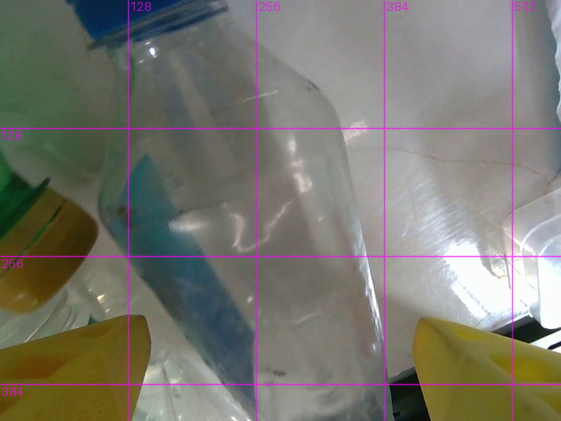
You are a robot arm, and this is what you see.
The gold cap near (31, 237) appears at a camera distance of 79 millimetres.
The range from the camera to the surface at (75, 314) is 138 millimetres.
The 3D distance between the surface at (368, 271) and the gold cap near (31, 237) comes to 123 millimetres.
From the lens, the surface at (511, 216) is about 150 millimetres away.
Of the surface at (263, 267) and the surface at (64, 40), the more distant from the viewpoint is the surface at (263, 267).
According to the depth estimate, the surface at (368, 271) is 152 millimetres from the camera.
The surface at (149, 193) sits 101 millimetres from the camera.
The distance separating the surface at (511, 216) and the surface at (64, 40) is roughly 176 millimetres.
